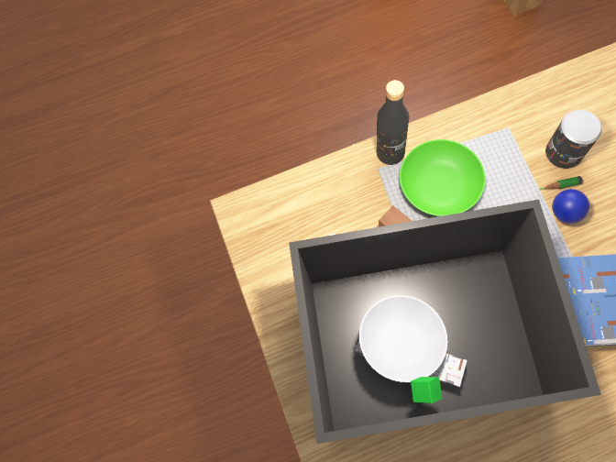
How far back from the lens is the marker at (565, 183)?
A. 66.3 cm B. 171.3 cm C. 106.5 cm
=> C
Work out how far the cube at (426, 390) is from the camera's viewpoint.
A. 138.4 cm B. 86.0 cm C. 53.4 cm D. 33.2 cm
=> B
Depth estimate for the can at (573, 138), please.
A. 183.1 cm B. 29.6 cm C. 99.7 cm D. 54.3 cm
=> C
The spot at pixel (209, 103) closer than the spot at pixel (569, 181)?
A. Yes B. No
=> B
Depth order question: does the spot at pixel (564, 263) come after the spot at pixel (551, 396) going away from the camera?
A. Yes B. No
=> A
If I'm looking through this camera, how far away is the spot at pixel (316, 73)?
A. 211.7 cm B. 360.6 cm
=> A
